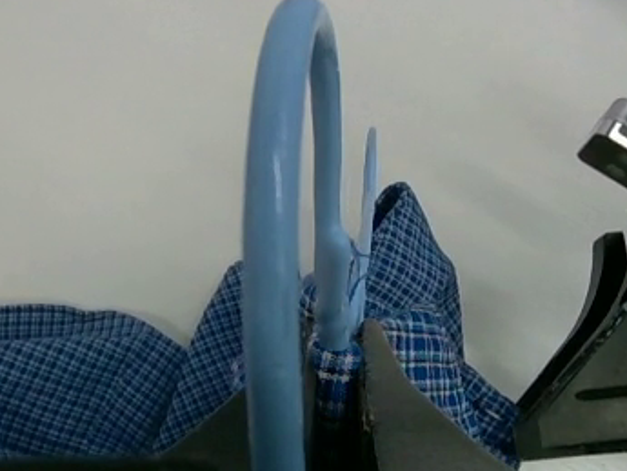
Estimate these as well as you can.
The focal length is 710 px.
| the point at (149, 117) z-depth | 55.0 cm |
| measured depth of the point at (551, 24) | 60.6 cm |
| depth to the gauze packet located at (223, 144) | No gauze packet in view |
